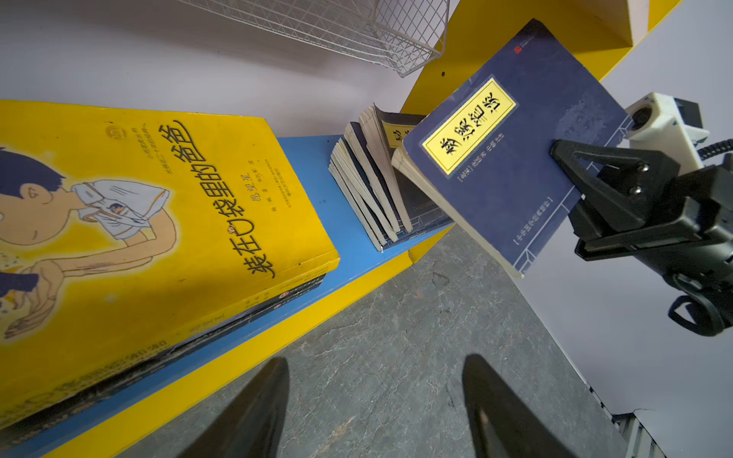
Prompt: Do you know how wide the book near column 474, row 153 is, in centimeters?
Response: 12.8 cm.

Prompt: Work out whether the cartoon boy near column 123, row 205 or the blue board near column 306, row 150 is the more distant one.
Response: The blue board.

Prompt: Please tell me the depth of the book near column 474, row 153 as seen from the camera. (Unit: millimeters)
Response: 203 mm.

